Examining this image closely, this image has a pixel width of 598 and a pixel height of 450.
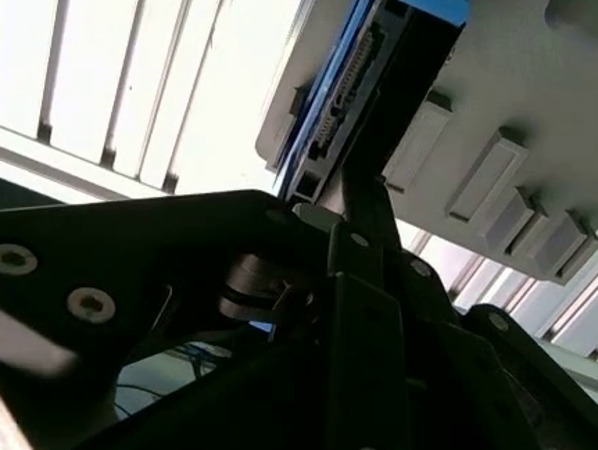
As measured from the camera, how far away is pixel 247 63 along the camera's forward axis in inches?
11.89

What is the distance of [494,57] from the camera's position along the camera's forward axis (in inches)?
10.96

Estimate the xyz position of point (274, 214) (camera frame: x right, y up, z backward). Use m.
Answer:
(-0.005, 0.002, -0.115)

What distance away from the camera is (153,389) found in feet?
4.661

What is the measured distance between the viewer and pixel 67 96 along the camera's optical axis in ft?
1.060

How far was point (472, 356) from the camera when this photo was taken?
95mm

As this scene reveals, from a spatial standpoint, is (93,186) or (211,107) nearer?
(211,107)

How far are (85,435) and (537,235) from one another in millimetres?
285

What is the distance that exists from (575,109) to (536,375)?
0.225 meters

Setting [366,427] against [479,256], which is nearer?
[366,427]

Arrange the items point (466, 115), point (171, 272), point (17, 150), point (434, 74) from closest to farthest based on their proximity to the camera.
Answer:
1. point (171, 272)
2. point (434, 74)
3. point (466, 115)
4. point (17, 150)

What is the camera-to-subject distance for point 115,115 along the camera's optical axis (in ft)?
1.073

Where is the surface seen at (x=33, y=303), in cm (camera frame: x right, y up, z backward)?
(-3.4, -1.0, -7.2)

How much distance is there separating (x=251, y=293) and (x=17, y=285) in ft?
0.153

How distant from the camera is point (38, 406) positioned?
0.071m

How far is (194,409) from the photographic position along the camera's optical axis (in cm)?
7.1

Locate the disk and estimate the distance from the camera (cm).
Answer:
(375, 70), 14.4 cm

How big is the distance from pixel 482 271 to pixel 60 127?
0.278 meters
